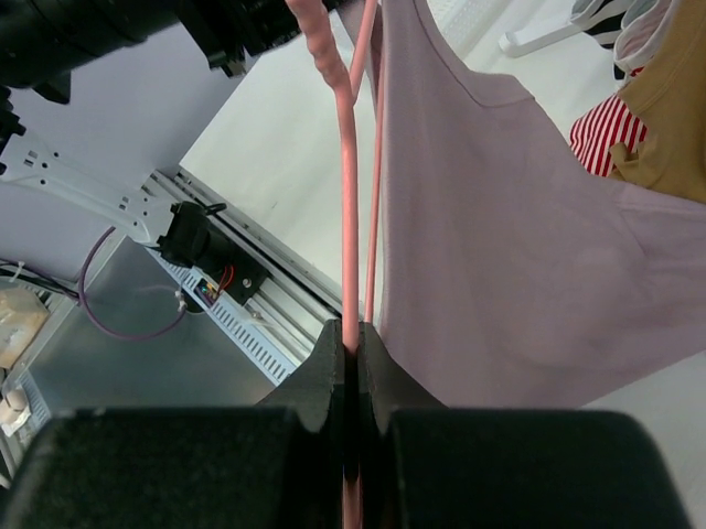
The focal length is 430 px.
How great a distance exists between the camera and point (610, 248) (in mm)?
430

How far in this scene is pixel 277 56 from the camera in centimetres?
84.7

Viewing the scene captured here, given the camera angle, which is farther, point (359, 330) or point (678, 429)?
point (678, 429)

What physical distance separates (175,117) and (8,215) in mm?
340

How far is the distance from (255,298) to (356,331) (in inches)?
22.49

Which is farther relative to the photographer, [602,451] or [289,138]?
[289,138]

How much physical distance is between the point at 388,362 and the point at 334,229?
56.3 cm

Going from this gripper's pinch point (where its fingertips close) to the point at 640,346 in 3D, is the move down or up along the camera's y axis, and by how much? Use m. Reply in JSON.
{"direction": "down", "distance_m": 0.059}

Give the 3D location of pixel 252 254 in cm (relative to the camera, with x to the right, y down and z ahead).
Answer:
(-17.0, -2.5, 69.8)

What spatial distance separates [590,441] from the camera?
0.032m

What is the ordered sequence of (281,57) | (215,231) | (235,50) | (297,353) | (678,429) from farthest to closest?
(281,57) > (215,231) > (297,353) > (678,429) > (235,50)

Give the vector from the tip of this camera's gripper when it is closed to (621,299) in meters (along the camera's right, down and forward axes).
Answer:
(0.267, 0.011, 0.281)

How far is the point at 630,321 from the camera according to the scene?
433mm

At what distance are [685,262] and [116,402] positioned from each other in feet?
2.695

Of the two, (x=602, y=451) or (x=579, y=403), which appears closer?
(x=602, y=451)

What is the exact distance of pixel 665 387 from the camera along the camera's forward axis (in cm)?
43.3

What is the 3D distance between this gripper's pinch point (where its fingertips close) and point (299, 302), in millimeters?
498

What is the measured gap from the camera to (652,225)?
1.425ft

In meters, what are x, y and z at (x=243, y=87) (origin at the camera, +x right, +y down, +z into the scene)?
(-0.229, -0.364, 0.860)

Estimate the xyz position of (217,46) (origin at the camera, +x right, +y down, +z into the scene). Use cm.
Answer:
(-6.5, -10.4, 20.1)

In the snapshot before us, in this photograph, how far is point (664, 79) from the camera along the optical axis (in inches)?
12.48

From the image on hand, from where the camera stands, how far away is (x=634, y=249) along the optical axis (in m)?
0.432

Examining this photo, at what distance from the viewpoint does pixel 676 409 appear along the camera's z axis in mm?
423

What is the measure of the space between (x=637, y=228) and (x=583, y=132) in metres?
0.155

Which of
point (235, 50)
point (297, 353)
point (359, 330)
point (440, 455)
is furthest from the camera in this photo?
point (297, 353)

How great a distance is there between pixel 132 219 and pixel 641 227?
23.32 inches

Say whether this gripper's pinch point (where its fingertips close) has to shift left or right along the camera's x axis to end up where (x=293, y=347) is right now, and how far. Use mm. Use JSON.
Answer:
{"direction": "left", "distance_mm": 89}
